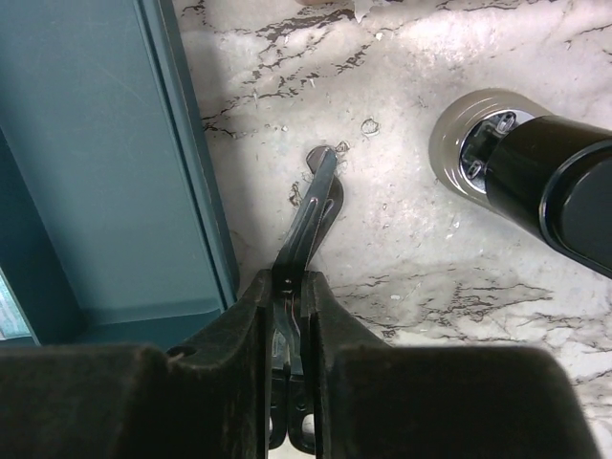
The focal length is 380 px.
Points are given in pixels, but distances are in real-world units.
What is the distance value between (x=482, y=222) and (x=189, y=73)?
0.383ft

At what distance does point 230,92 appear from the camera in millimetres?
127

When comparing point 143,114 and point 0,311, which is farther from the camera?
point 0,311

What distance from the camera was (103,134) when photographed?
13.3cm

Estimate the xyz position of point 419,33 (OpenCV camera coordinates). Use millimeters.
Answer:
(35, -62, 118)

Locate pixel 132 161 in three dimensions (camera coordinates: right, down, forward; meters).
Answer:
(-0.064, -0.025, 0.136)

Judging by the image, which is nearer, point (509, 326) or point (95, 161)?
point (95, 161)

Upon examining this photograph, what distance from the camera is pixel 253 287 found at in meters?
0.121

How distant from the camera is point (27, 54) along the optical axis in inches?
4.89

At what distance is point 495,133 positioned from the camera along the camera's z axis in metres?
0.116

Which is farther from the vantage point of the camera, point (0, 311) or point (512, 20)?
point (0, 311)

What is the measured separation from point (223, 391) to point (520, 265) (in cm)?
13.6

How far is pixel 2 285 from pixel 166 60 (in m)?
0.122

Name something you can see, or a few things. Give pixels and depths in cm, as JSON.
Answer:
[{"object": "tray", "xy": [106, 163], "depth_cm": 13.7}]

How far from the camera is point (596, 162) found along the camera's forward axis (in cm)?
7.2

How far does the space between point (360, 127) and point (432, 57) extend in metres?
0.031

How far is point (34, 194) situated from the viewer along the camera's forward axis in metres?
0.142

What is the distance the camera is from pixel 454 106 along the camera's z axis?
125mm
